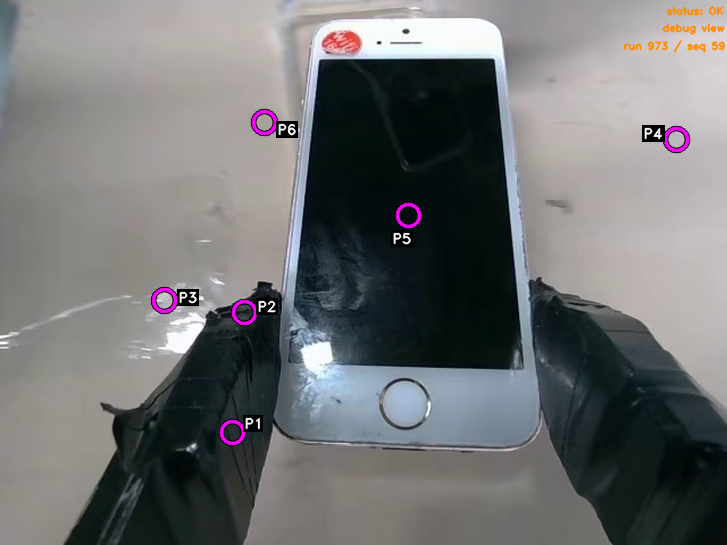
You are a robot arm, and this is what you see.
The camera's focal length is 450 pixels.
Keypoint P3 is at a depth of 0.126 metres.
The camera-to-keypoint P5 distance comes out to 0.106 metres.
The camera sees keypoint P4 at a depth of 0.147 metres.
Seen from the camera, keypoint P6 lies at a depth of 0.147 metres.
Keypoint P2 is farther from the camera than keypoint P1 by 0.020 metres.
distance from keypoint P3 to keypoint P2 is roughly 0.054 metres
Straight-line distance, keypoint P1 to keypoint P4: 0.163 metres.
